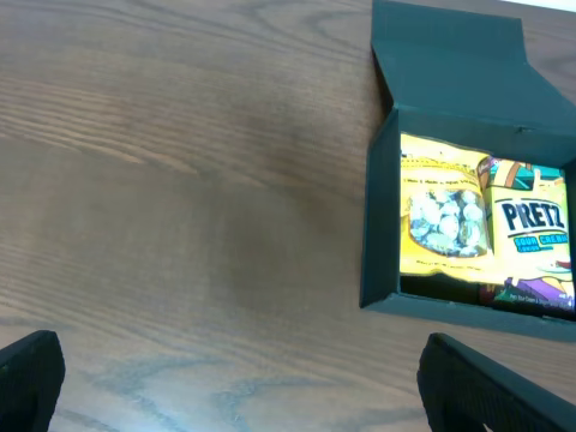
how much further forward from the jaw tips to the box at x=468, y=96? About 345 mm
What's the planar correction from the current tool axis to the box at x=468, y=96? Right by 238 mm, then up by 7 mm
